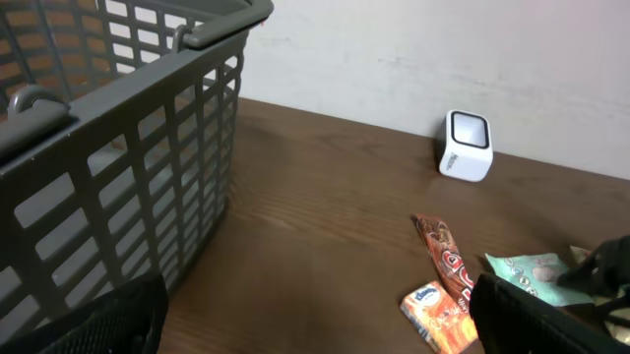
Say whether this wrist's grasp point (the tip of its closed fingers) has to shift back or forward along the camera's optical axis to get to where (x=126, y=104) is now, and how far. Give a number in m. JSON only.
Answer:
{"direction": "forward", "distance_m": 0.044}

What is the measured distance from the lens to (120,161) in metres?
0.169

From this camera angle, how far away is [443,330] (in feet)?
1.115

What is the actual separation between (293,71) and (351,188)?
0.951 ft

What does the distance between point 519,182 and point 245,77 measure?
1.946 feet

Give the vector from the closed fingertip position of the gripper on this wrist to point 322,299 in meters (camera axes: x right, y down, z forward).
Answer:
(0.007, 0.108, 0.277)

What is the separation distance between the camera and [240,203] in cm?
46.3

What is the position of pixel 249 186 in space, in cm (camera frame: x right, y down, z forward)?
(-10.4, 1.3, 49.3)

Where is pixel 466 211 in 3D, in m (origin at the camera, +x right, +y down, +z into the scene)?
(0.246, 0.057, 0.527)

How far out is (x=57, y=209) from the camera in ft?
0.453

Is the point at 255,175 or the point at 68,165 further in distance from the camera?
the point at 255,175

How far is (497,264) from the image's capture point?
0.422 metres

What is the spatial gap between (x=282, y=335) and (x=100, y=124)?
0.926 ft

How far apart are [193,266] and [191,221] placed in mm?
100

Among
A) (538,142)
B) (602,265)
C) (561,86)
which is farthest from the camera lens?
(538,142)

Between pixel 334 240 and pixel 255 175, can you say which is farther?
pixel 255 175

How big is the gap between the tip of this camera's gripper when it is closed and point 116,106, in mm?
112

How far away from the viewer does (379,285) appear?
0.399 meters

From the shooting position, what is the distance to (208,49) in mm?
191

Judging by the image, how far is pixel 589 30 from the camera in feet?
1.741

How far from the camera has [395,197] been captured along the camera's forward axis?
0.527 m

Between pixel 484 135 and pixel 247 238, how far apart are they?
0.460 meters

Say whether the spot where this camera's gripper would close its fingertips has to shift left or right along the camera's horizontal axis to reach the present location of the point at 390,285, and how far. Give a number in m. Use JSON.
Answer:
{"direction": "right", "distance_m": 0.093}

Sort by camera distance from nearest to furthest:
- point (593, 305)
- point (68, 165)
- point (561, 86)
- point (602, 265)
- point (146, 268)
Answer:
1. point (68, 165)
2. point (146, 268)
3. point (602, 265)
4. point (593, 305)
5. point (561, 86)

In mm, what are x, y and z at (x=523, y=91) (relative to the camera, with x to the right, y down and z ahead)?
(394, -164, 605)

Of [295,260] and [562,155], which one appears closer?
[295,260]

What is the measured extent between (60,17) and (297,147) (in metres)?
0.366
